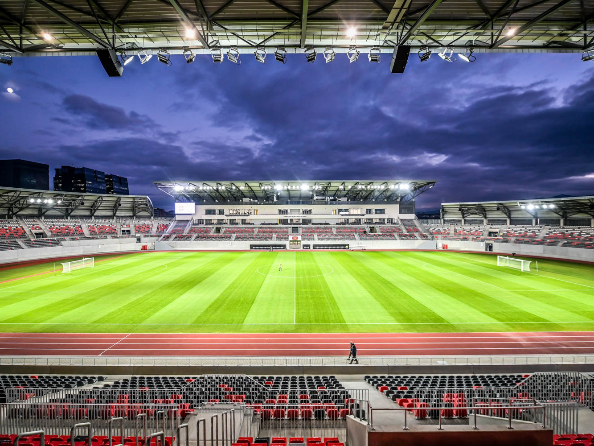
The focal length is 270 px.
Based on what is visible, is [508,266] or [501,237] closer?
[508,266]

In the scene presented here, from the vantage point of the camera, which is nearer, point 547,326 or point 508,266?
point 547,326

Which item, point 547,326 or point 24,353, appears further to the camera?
point 547,326

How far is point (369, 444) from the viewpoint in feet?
13.7

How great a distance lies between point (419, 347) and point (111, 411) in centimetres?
1306

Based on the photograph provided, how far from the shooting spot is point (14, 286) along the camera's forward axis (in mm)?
24663

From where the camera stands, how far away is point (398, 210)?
65.1 metres

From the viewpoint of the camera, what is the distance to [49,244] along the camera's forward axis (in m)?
44.8

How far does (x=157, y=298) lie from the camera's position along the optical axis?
841 inches

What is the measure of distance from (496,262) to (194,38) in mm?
44561

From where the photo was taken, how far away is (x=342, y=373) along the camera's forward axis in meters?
11.7

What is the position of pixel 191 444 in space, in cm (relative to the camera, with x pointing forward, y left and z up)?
(630, 249, -520)

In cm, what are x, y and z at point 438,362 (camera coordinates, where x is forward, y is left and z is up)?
(1217, -629, -624)

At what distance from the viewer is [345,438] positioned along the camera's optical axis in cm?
737

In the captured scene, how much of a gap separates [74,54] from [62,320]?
50.2 feet

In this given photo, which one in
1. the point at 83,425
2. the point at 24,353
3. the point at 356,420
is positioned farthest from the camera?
the point at 24,353

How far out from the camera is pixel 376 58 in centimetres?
1095

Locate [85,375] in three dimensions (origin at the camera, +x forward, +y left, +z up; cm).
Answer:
(1143, 907, -652)

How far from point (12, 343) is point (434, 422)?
64.5 feet

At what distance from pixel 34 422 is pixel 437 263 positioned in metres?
40.0

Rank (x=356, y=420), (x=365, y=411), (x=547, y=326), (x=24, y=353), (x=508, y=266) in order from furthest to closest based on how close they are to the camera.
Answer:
1. (x=508, y=266)
2. (x=547, y=326)
3. (x=24, y=353)
4. (x=365, y=411)
5. (x=356, y=420)

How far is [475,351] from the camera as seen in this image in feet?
43.8

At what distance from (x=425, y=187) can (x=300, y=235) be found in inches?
1154
